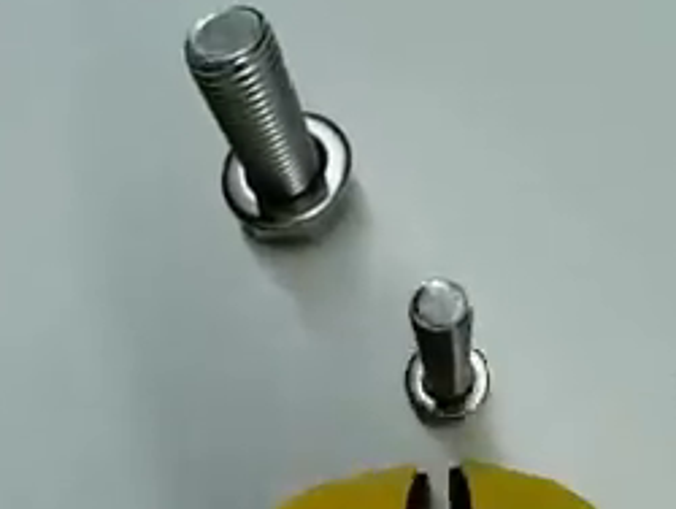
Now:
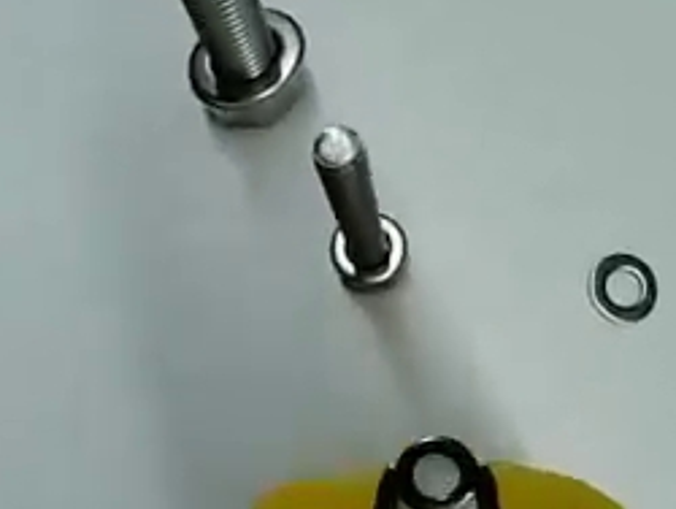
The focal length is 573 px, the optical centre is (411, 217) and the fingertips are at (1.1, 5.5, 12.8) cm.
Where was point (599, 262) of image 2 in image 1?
out of view
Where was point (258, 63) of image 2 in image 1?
[301, 179]
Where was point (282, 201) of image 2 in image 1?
[334, 320]
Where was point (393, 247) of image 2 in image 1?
[477, 378]
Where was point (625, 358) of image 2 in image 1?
out of view
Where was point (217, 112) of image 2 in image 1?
[257, 230]
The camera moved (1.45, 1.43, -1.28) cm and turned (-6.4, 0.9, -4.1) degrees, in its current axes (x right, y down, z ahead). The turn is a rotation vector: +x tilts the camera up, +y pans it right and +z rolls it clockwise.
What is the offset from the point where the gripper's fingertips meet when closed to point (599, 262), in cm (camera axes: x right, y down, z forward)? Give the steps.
Same point in image 1: out of view, so can't triangulate
Depth ≈ 14.8 cm
Right of the camera ≈ 5.1 cm
Down from the camera ≈ 1.2 cm
Offset = (right, down, depth) − fingertips = (5.1, 1.2, 14.8) − (1.1, 5.5, 12.8) = (4.0, -4.3, 2.0) cm
Between the fingers? no
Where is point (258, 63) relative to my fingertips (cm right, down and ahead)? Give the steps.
Same point in image 1: (301, 179)
Lens distortion: too large to triangulate
Depth ≈ 15.1 cm
Right of the camera ≈ -4.2 cm
Down from the camera ≈ -4.3 cm
Offset = (right, down, depth) − fingertips = (-4.2, -4.3, 15.1) − (1.1, 5.5, 12.8) = (-5.3, -9.8, 2.3) cm
Between the fingers? no
